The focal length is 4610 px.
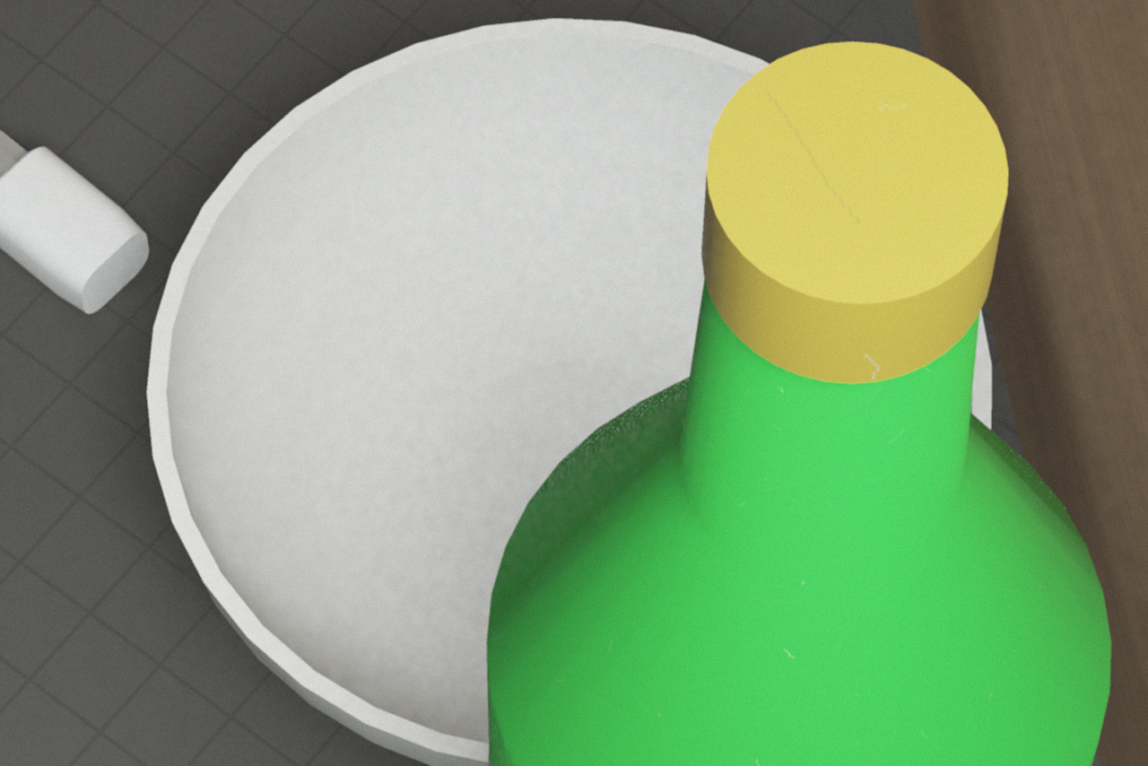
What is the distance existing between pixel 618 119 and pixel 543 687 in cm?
24.4

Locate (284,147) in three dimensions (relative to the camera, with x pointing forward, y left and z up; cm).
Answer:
(75.2, 4.7, 3.8)

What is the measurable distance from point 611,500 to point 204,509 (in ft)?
0.705

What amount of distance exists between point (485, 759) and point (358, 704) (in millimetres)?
22

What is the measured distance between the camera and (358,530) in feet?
2.515

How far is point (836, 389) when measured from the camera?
1.539 ft

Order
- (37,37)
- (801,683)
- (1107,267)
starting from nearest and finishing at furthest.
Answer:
(801,683) → (1107,267) → (37,37)

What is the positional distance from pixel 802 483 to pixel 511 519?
0.284 metres

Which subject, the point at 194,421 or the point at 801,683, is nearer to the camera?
the point at 801,683

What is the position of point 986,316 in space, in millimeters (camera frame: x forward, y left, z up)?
(792, -71, 11)

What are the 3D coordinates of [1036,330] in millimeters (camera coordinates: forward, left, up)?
(751, -75, 9)

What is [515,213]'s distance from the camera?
2.566 feet

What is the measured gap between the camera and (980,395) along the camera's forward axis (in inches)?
28.74

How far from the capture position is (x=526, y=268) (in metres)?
0.785

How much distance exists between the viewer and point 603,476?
0.538 metres

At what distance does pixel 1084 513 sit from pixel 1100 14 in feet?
0.333

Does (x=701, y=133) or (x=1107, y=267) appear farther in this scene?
(x=701, y=133)

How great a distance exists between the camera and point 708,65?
76.0 centimetres

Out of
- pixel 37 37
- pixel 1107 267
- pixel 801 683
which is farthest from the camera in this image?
pixel 37 37

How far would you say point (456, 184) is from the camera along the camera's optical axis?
0.778 meters

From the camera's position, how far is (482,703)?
749 mm

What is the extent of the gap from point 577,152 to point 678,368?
0.040m
